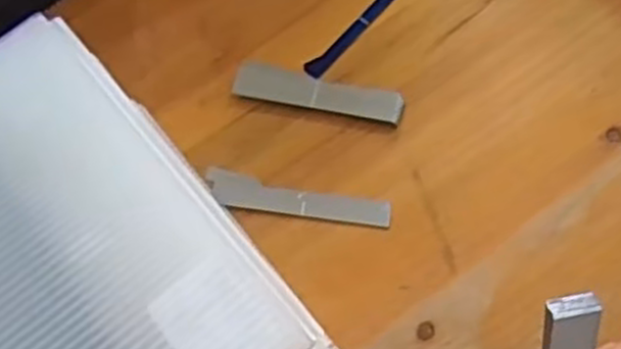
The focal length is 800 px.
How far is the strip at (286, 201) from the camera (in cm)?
36.5
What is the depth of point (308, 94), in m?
0.382
